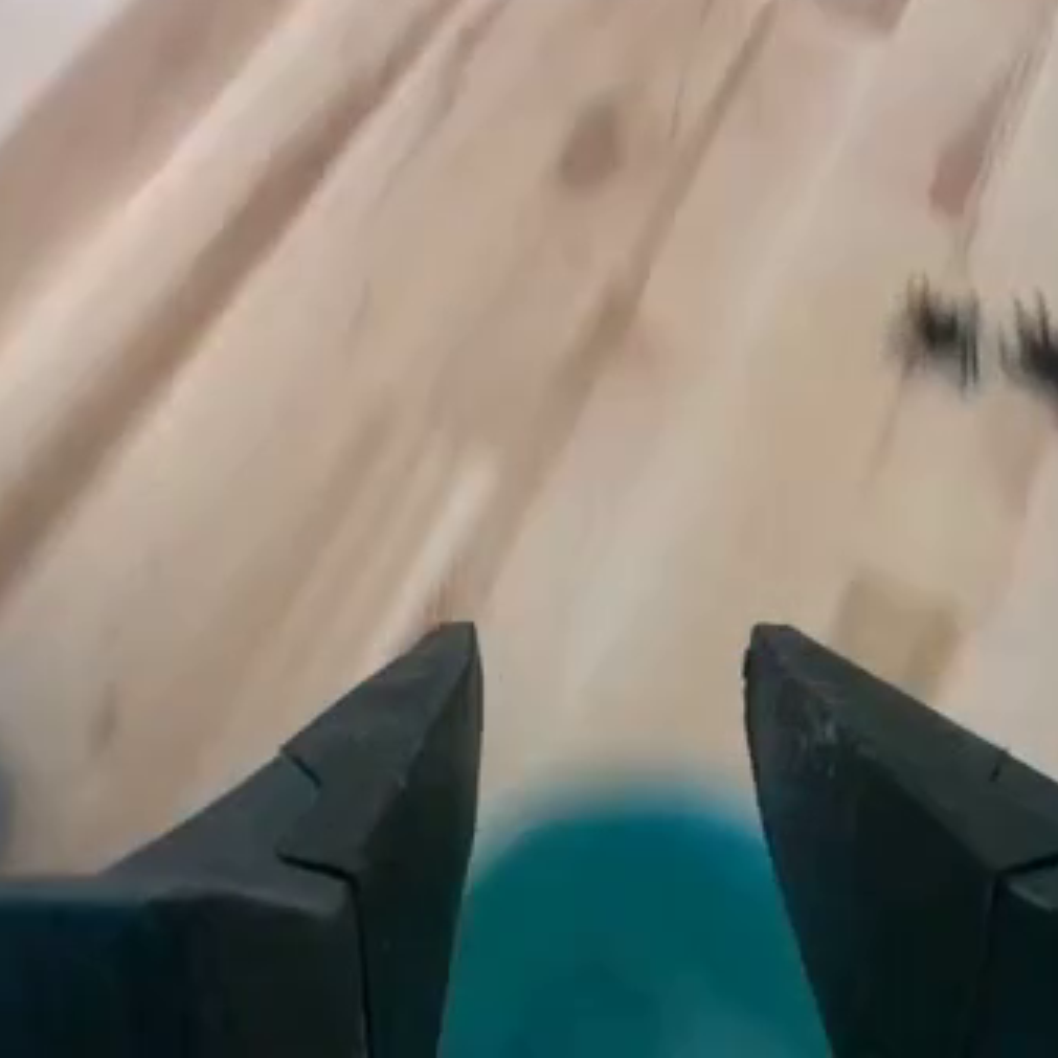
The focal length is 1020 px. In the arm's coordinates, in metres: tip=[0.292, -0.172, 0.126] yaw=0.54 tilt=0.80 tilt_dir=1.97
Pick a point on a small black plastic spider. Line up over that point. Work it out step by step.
Small black plastic spider: at (940, 318)
Going straight down, the gripper lands at: (496, 840)
Error right in the image ≈ 0.133 m
Error up in the image ≈ 0.151 m
Image right, in the arm's axes = (cos(yaw), sin(yaw)) = (cos(0.54), sin(0.54)) = (0.858, 0.514)
Image up, in the arm's axes = (-sin(yaw), cos(yaw)) = (-0.514, 0.858)
Move = error right × image right + error up × image up = 0.133 × (0.858, 0.514) + 0.151 × (-0.514, 0.858) = (0.037, 0.198) m
Target = tip + move = (0.292, -0.172) + (0.037, 0.198) = (0.329, 0.026) m
Distance to move = √(0.037² + 0.198²) = 0.201 m
Lined up before moving (within 0.02 m)? 0.201 ≥ 0.02, so no
